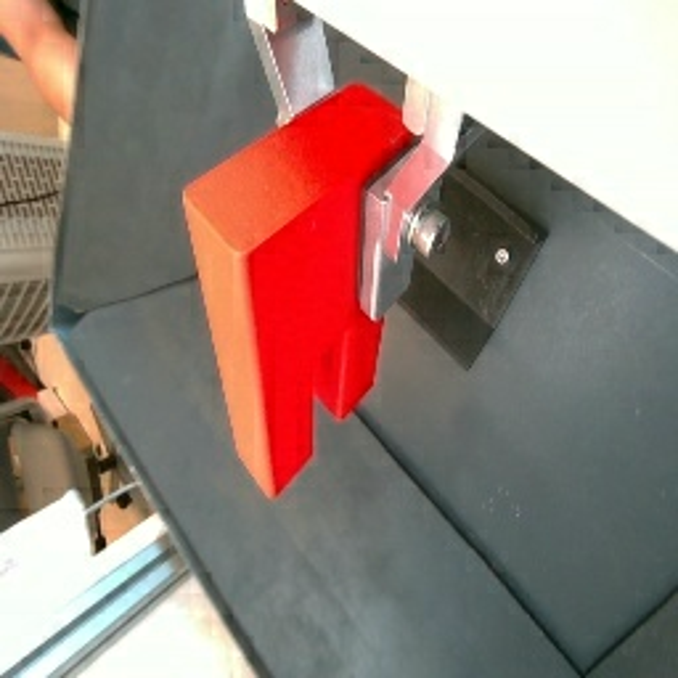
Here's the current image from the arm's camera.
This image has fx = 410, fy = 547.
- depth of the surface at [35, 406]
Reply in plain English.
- 180.2 cm from the camera.
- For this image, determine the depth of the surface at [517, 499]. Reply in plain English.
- 39.0 cm.
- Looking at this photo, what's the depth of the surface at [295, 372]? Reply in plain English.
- It's roughly 12.7 cm from the lens.
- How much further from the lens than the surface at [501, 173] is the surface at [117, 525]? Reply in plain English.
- Estimated 171.6 cm.
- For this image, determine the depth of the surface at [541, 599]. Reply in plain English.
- It's about 39.0 cm away.
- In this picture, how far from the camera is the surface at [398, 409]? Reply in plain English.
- 44.5 cm, roughly.
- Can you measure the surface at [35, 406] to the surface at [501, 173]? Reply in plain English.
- Close to 207.2 cm.
